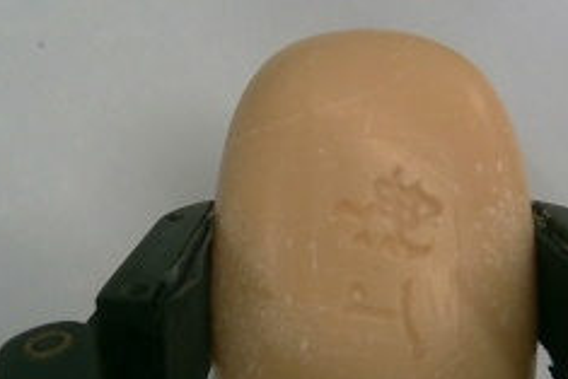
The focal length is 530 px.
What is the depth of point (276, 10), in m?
0.19
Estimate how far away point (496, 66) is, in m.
0.20
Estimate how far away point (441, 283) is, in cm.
7.8
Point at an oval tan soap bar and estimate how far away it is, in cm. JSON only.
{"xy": [373, 288], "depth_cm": 7.6}
